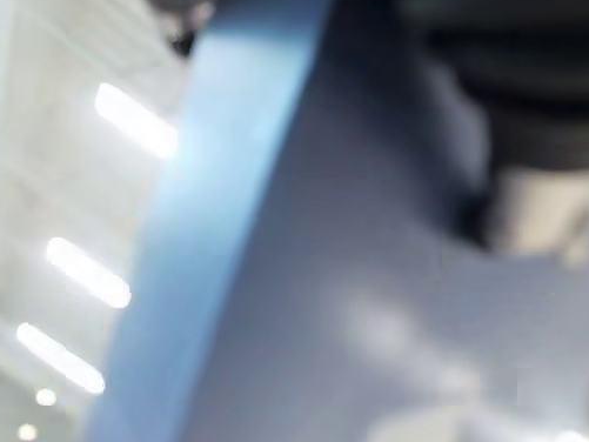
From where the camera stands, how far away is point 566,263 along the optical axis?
0.14 metres

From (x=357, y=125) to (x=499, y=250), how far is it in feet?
0.19

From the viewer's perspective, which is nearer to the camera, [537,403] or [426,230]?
[426,230]

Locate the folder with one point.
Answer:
[303,342]

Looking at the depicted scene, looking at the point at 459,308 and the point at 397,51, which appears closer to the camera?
the point at 397,51

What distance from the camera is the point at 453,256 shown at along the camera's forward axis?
10.2 cm

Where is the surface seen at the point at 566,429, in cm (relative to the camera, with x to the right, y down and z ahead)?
(13.7, 10.5, 17.4)

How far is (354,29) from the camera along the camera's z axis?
0.240 ft

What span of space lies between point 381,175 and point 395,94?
0.02 meters

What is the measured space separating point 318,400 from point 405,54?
0.08m

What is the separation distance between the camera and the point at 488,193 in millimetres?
85

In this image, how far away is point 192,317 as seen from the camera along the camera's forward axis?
0.240ft

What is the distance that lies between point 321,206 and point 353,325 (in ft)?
0.10

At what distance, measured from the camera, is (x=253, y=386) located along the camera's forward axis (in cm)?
7.6

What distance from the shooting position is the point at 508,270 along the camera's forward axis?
0.385ft

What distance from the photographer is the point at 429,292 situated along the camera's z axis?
10.0cm

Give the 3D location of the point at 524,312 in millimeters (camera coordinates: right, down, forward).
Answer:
(82, 33, 128)

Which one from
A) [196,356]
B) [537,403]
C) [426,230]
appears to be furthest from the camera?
[537,403]
